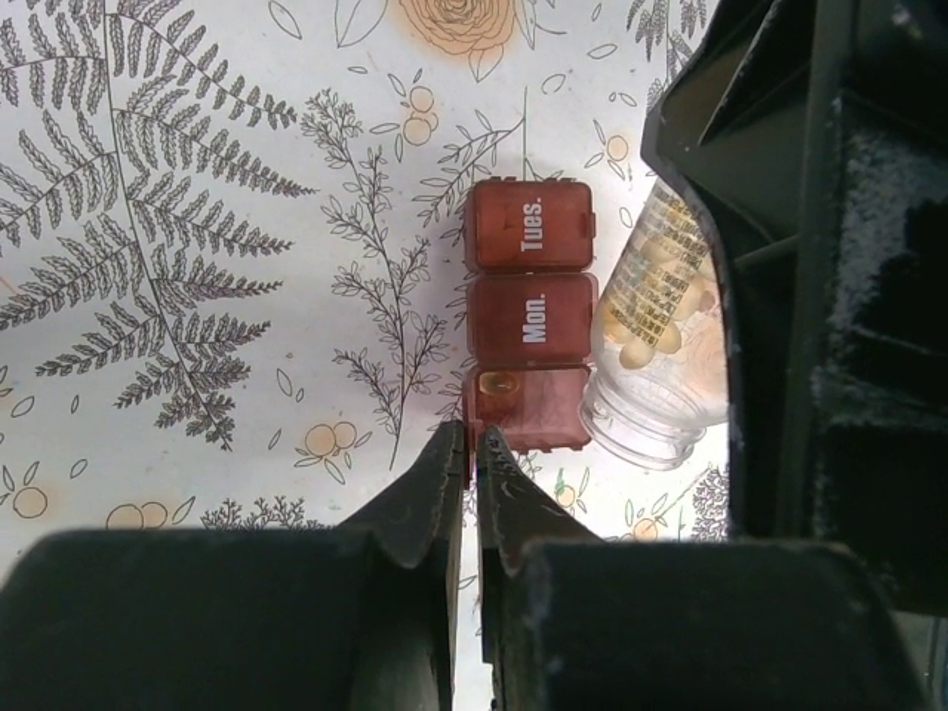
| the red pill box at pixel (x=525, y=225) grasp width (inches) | 1.1 |
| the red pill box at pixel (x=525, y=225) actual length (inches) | 1.6 |
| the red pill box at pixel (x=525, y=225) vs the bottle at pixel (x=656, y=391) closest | bottle |
